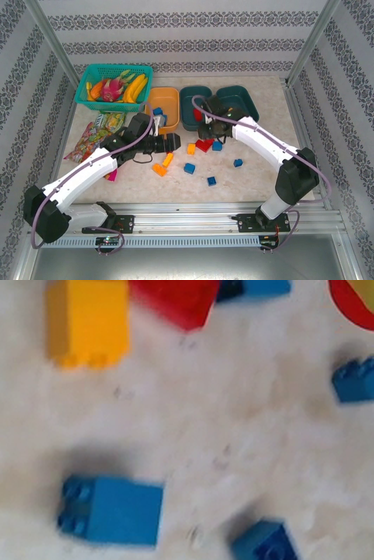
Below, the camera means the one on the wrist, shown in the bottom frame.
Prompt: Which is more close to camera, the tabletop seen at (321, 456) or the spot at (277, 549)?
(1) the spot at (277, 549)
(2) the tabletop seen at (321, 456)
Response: 1

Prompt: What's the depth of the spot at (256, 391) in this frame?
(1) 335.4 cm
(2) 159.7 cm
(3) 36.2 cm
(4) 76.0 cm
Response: 3

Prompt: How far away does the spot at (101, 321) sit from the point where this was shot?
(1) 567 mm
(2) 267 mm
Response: 2

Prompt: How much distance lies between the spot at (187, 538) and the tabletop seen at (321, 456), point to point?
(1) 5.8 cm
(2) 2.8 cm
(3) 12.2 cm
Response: 3

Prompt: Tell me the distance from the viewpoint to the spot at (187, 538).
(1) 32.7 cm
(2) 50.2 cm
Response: 1

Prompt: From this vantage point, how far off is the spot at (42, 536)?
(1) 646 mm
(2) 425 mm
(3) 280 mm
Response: 3

